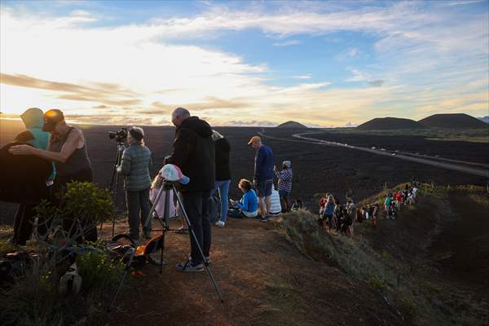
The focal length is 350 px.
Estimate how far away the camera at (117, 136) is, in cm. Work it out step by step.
Opposite edges: (108, 134), (127, 134)
Physical size ≈ 35.9 cm
Size in the image = 127 - 108 = 19 px
Depth = focal length × physical size / size in the image = 350 × 35.9 / 19 = 661.3 cm
